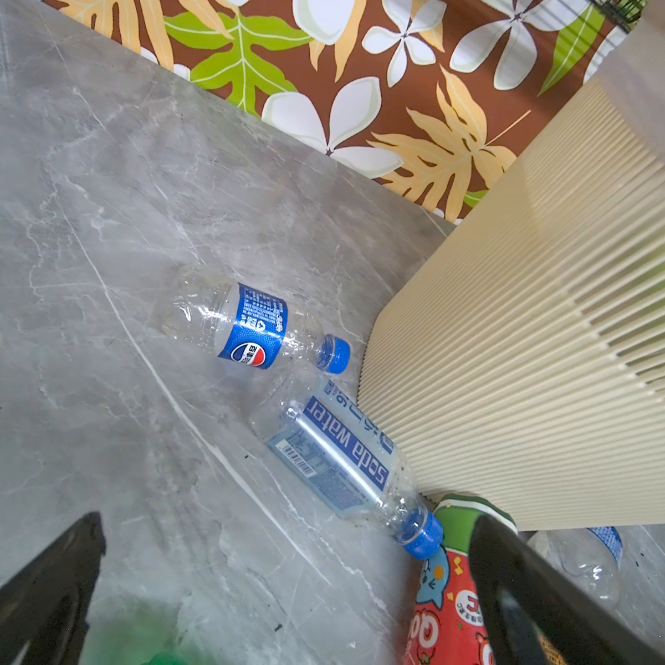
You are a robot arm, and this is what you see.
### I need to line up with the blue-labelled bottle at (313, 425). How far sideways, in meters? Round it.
Right: 0.02 m

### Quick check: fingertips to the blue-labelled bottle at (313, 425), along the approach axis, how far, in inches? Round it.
5 in

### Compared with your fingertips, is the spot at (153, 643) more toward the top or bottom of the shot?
Bottom

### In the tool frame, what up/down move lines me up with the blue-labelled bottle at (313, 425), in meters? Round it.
Down: 0.08 m

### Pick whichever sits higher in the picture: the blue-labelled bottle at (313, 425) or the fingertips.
The blue-labelled bottle at (313, 425)

